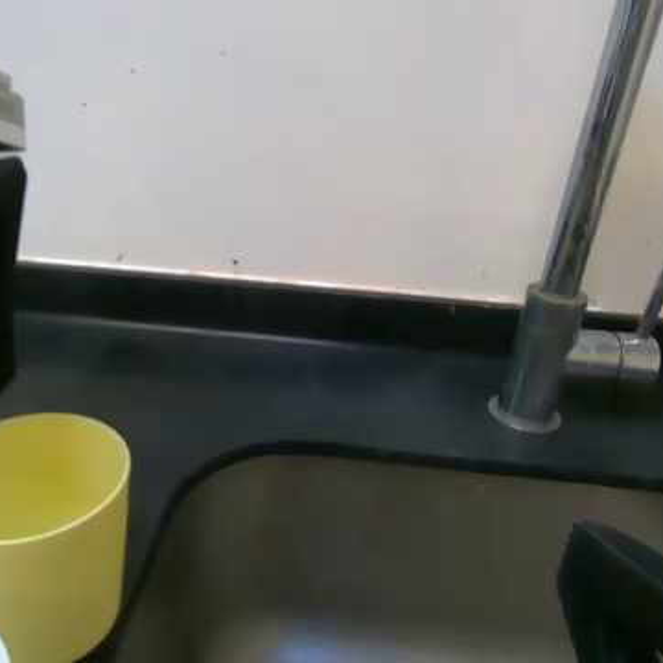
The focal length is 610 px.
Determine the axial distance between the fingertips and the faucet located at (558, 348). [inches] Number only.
9.9
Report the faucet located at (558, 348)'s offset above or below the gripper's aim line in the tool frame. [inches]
down: 4.2
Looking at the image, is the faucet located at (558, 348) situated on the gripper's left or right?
right
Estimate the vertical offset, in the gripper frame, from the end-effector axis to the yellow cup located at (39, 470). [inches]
down: 4.0
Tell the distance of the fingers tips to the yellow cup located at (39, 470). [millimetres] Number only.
196
